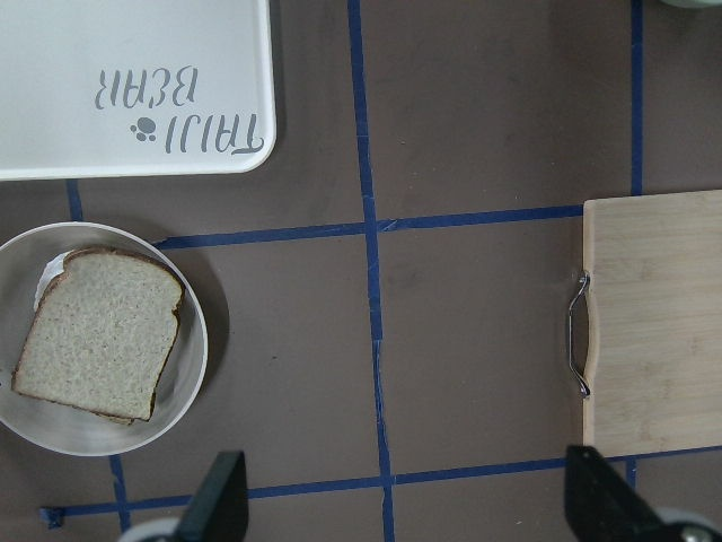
gripper-closest of the bread and the plate @ <65, 429>: the bread
